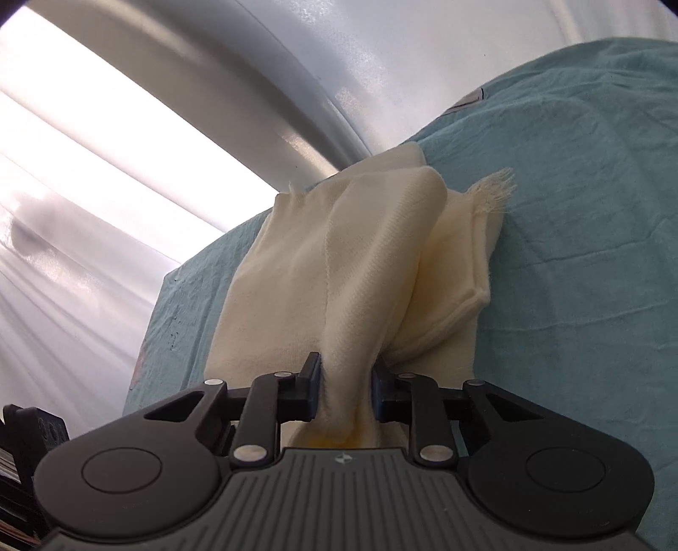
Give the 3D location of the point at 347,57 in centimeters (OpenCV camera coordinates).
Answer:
(0.4, -27.1, 30.3)

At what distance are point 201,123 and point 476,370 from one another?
0.412 meters

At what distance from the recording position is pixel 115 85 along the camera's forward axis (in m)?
0.286

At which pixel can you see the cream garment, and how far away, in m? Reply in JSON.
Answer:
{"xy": [339, 263], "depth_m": 0.145}

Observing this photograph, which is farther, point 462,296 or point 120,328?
point 120,328

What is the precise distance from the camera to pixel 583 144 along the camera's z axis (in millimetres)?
150

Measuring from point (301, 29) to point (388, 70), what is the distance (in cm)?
11.6

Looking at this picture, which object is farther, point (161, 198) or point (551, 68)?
point (161, 198)

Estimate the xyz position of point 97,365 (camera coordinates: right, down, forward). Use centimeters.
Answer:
(-72.0, 23.1, 69.7)

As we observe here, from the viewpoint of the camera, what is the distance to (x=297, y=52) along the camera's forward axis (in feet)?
0.974

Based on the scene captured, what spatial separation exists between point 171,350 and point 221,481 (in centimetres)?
50.7

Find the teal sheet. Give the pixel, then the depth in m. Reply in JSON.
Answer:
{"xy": [593, 212], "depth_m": 0.134}

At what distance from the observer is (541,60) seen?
0.723 ft

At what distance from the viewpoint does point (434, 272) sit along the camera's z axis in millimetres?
131

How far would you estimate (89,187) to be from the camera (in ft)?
1.500

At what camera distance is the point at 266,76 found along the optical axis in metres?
0.327

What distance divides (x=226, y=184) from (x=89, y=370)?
27.92 inches

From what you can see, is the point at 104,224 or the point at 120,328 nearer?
the point at 104,224

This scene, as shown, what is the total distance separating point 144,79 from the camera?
0.272 meters
